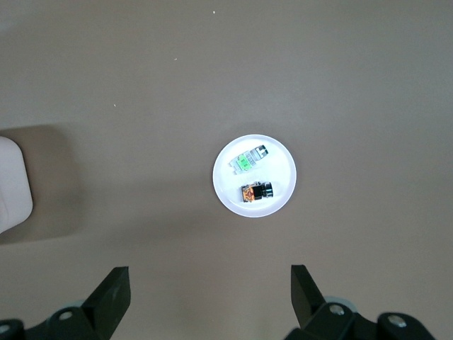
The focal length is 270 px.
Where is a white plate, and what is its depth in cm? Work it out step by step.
Pixel: (281, 196)
Edges: (212, 176), (296, 176)
Size in the image = 296 - 212 = 84 px
Actual size ≈ 18.5 cm
Distance = focal length × actual size / size in the image = 270 × 18.5 / 84 = 59.5 cm
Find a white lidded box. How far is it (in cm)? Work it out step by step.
Pixel: (12, 186)
Edges: (16, 144), (16, 225)
Size in the image = 225 - 144 = 81 px
Actual size ≈ 17.6 cm
Distance = focal length × actual size / size in the image = 270 × 17.6 / 81 = 58.7 cm
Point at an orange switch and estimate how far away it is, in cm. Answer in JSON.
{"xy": [255, 192], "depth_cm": 59.8}
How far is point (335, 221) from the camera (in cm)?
63.5
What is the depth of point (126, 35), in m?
0.585
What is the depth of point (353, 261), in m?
0.646
